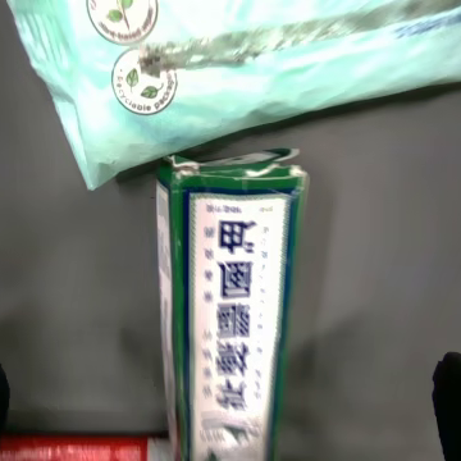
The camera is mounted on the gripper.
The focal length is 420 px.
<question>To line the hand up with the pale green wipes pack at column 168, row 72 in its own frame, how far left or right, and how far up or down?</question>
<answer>0.4 inches to the left; 2.5 inches up</answer>
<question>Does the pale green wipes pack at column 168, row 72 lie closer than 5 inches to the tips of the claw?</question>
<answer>yep</answer>
